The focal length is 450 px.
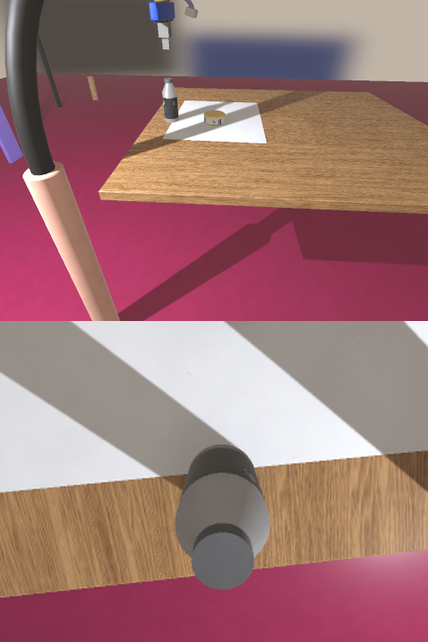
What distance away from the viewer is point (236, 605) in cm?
130.8

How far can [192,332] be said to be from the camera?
1.123 feet

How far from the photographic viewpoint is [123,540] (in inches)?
15.21

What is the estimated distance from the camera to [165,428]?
36.1 cm

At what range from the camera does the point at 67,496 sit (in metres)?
0.377
